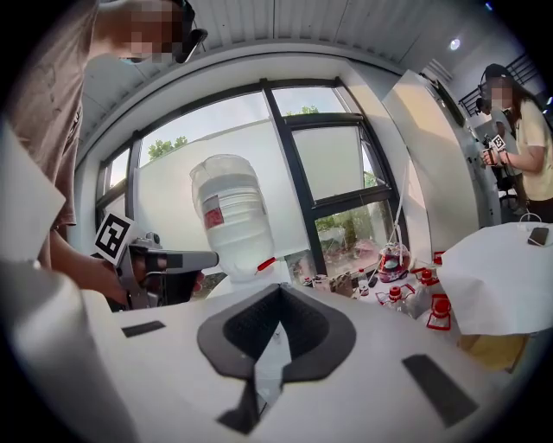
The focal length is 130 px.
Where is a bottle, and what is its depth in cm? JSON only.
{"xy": [228, 217], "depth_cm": 40.4}
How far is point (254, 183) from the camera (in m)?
0.48
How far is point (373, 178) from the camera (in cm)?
113.7
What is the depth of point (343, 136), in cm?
109.9
